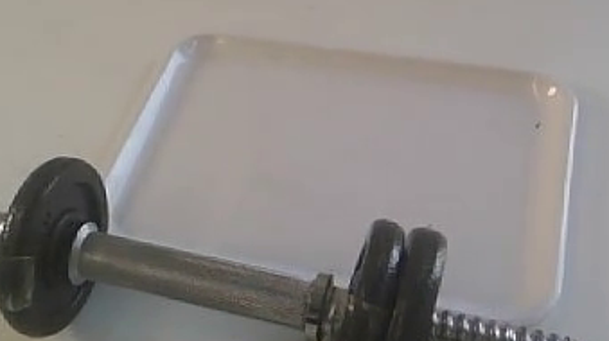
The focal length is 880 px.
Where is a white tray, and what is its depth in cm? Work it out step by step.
Location: (264, 153)
Edges: (139, 118), (566, 206)
Size in pixels = √((566 − 139)² + (206 − 118)²) = 436 px
True size ≈ 25.8 cm
Distance = focal length × true size ÷ size in pixels = 880 × 25.8 ÷ 436 = 52.1 cm
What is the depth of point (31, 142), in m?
0.58
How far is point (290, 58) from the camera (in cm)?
59.7
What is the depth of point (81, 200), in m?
0.46
